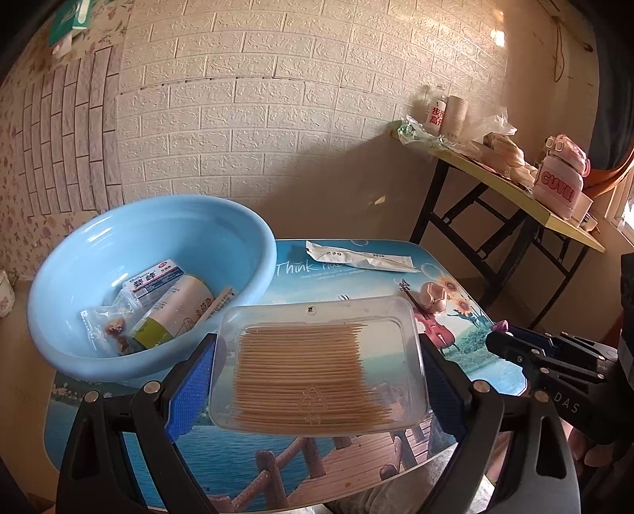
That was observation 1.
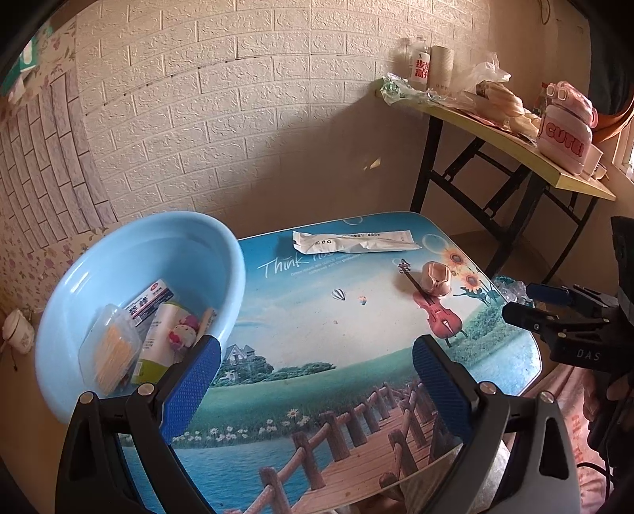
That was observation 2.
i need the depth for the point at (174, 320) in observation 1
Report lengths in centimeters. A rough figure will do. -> 18 cm
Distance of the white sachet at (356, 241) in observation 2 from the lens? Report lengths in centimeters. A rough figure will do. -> 33 cm
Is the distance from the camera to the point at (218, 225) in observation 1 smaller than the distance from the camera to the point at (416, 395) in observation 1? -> no
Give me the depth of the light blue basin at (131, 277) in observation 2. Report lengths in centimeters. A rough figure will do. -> 25 cm
